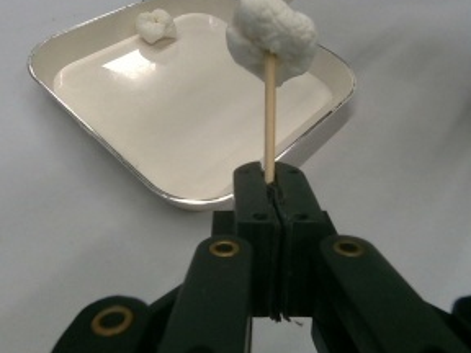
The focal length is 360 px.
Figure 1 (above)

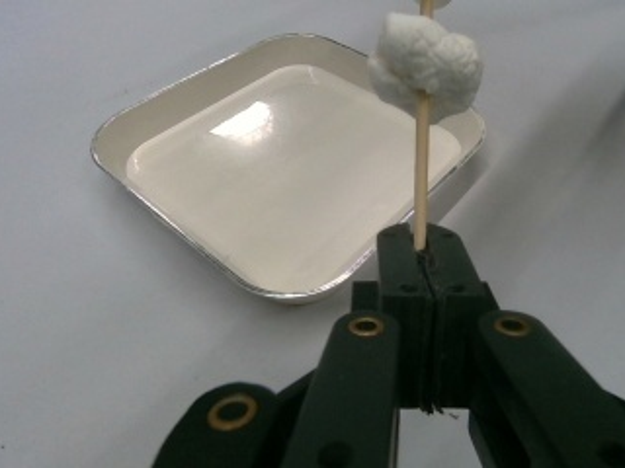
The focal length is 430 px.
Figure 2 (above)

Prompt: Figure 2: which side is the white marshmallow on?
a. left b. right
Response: b

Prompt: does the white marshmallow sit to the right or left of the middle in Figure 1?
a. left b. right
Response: a

